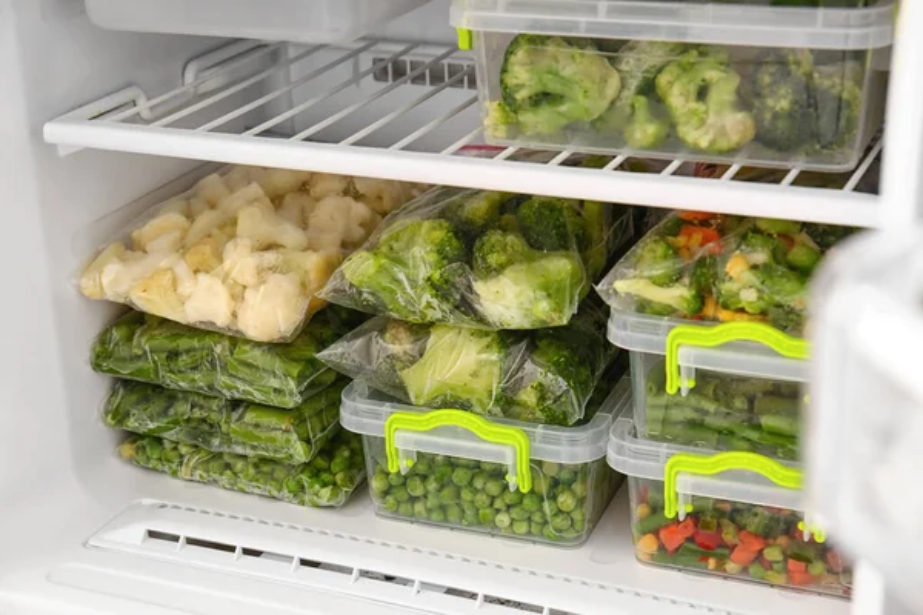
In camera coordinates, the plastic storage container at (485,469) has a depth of 119.9cm.
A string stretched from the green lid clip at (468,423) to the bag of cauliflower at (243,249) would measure 18.2cm.
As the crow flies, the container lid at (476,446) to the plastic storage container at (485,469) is 2.5cm.
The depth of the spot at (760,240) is 109.9cm.
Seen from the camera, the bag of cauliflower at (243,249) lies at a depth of 122.5cm.
